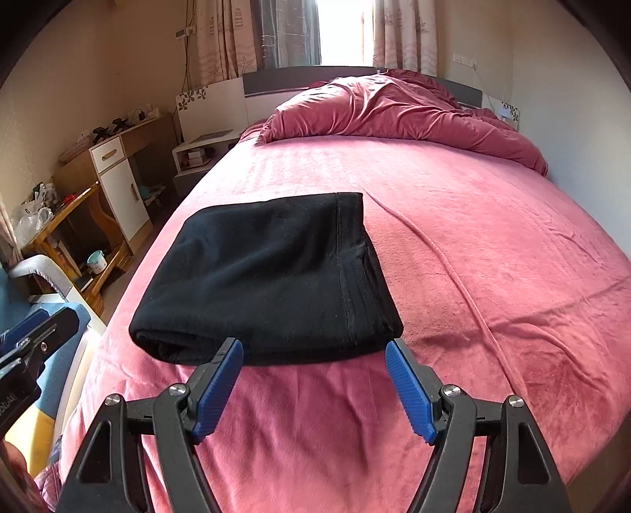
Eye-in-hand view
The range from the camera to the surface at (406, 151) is 29.7 in.
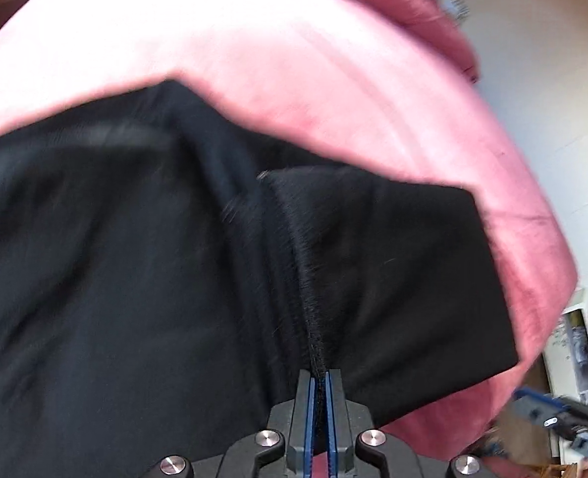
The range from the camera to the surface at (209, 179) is 7.4 in.
